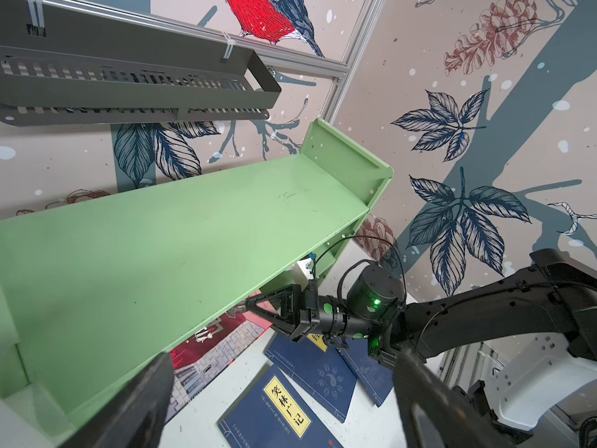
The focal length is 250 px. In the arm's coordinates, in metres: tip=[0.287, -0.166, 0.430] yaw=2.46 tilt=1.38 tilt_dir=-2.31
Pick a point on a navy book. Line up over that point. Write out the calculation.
Navy book: pixel (270, 420)
Going straight down, the gripper lands: below the image
Offset right in the image ≈ 0.107 m
Offset up in the image ≈ 0.096 m
Image right, in the arm's axes = (cos(yaw), sin(yaw)) = (cos(2.46), sin(2.46)) = (-0.777, 0.630)
Image up, in the arm's axes = (-sin(yaw), cos(yaw)) = (-0.630, -0.777)
Move = offset right · image right + offset up · image up = 0.107 · (-0.777, 0.630) + 0.096 · (-0.630, -0.777) = (-0.144, -0.007) m
Goal = tip + move = (0.287, -0.166) + (-0.144, -0.007) = (0.143, -0.173) m
Length of the move = √((-0.144)² + (-0.007)²) = 0.144 m
Lined up to begin with (within 0.02 m)? 0.144 ≥ 0.02, so no
